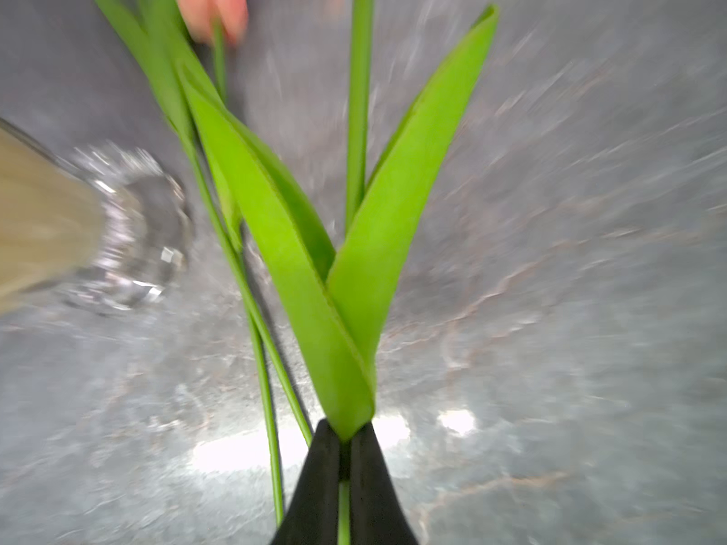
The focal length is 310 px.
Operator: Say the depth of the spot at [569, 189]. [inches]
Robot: Close to 6.7 in.
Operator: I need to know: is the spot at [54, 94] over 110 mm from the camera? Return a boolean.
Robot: true
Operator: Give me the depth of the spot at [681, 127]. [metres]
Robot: Its depth is about 0.170 m.
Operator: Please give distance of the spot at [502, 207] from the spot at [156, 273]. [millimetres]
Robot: It's about 202 mm.
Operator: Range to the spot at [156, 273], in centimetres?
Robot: That's 17.3 cm.
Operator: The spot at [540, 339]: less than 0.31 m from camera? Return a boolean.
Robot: true
